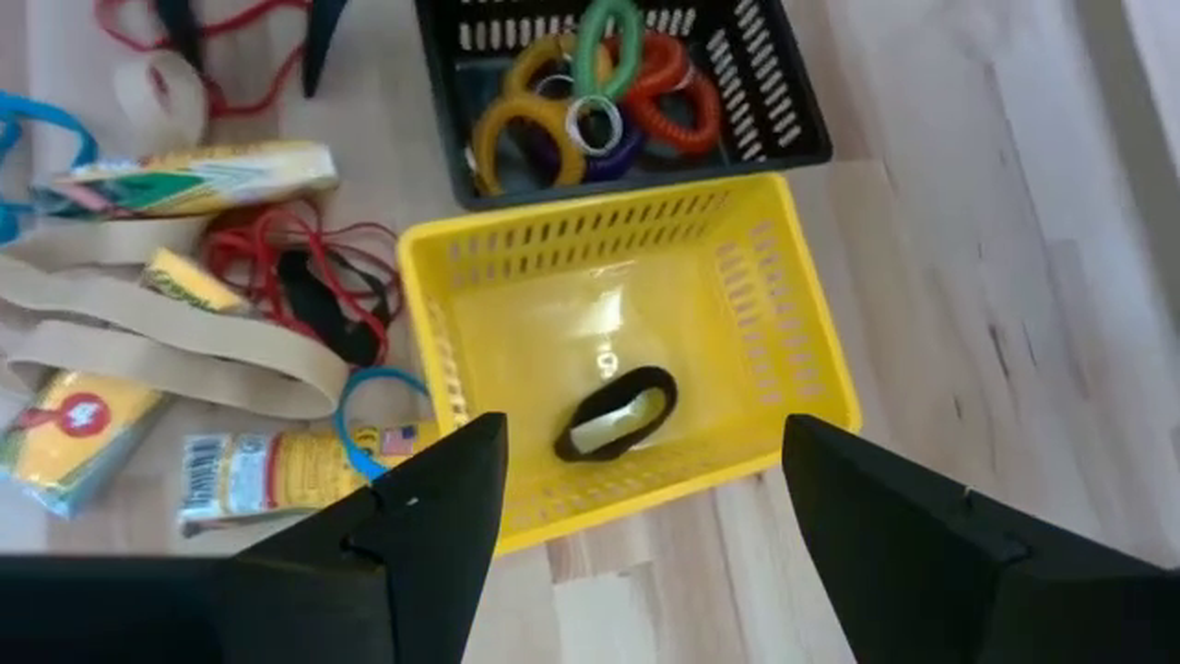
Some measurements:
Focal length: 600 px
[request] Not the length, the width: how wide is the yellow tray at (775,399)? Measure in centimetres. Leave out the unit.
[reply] 15.1
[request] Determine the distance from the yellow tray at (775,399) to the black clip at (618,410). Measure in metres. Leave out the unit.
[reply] 0.069
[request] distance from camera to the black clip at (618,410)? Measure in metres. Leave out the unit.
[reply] 0.260
